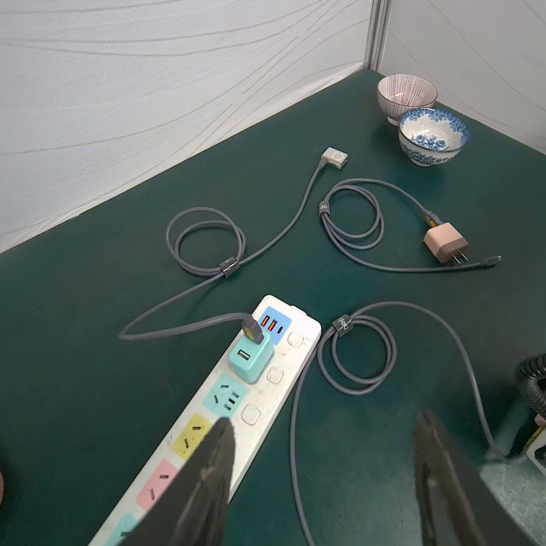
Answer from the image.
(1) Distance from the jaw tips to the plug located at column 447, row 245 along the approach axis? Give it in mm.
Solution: 324
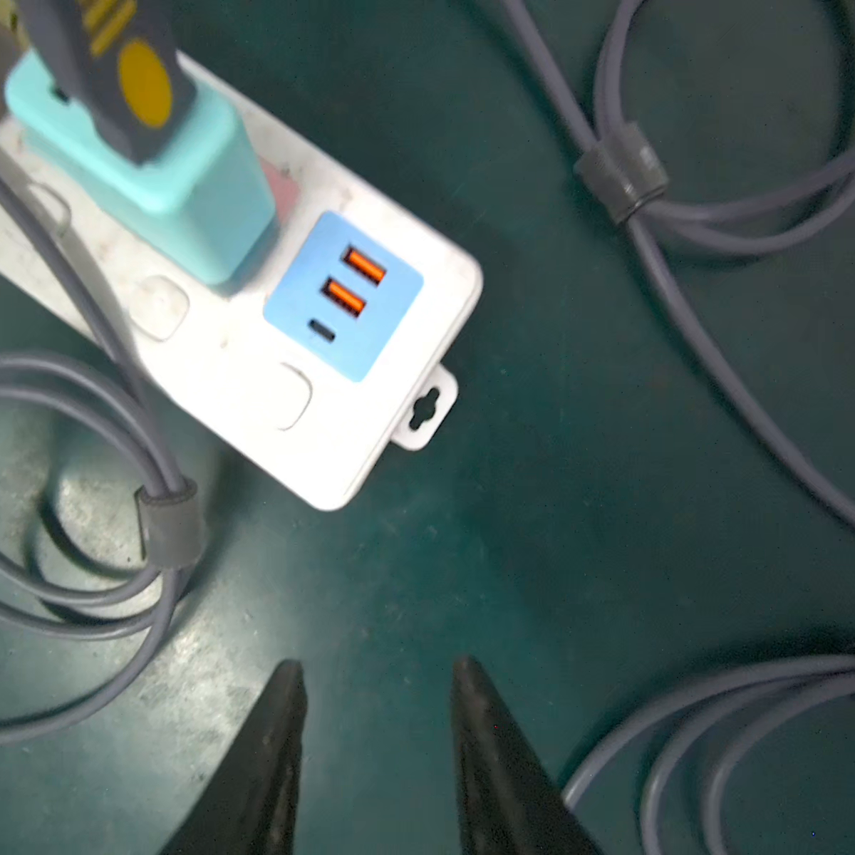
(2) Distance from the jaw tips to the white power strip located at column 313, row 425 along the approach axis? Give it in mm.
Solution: 59
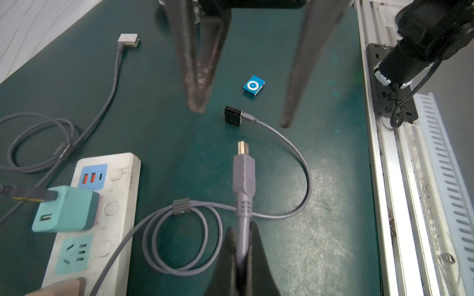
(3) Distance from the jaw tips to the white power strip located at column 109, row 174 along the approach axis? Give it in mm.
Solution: 123
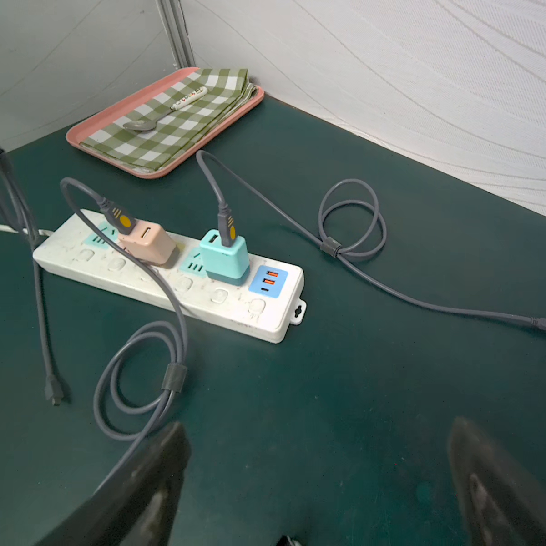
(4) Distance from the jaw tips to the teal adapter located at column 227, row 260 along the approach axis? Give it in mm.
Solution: 211
